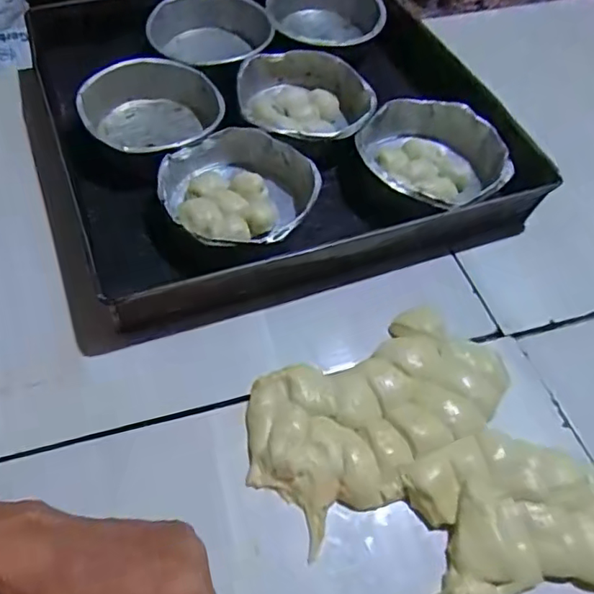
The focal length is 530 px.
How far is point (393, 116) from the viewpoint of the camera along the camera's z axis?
24.57 inches

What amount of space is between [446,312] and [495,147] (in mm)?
198

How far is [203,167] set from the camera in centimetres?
57.3

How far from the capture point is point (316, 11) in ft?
2.54

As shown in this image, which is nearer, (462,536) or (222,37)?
(462,536)

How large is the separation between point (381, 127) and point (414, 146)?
0.05 meters

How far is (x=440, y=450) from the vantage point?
0.43 m

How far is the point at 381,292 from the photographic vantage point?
0.55 m

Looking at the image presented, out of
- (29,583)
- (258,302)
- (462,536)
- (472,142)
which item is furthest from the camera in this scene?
(472,142)

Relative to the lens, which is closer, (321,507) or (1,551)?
(1,551)

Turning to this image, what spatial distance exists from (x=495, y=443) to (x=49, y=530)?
13.04 inches

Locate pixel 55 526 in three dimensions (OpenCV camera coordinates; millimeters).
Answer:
(-130, 123, 281)

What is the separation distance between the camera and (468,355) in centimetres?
48.7

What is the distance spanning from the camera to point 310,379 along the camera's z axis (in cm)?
45.7

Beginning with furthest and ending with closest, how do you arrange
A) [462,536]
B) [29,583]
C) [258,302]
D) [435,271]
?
1. [435,271]
2. [258,302]
3. [462,536]
4. [29,583]

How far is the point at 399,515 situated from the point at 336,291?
20.3 centimetres

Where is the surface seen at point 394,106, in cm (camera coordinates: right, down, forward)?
(11.0, -21.9, 61.6)

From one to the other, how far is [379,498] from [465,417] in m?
0.10

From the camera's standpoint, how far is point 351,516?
420mm

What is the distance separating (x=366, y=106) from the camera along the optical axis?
0.63 m

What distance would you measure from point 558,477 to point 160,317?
34.1 centimetres

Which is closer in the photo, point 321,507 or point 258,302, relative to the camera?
point 321,507

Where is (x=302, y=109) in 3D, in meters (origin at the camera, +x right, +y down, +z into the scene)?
(0.005, -0.225, 0.634)
